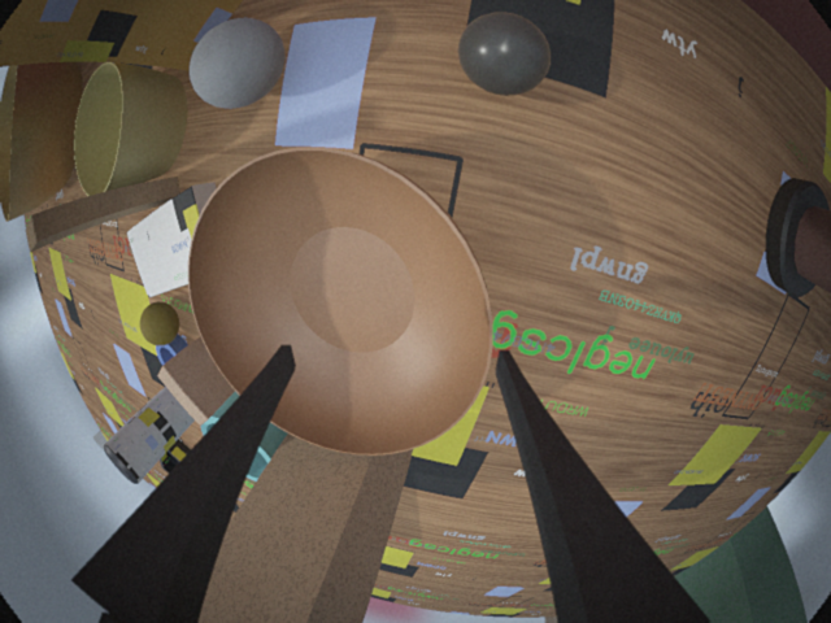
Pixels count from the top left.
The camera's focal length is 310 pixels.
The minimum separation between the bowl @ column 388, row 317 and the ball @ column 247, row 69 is 1.9 inches.
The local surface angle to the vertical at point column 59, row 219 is 0°.
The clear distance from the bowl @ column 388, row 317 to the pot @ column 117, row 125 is 3.6 inches.
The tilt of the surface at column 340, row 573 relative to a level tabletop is 90°.
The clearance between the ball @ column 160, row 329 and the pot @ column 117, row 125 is 4.3 inches.
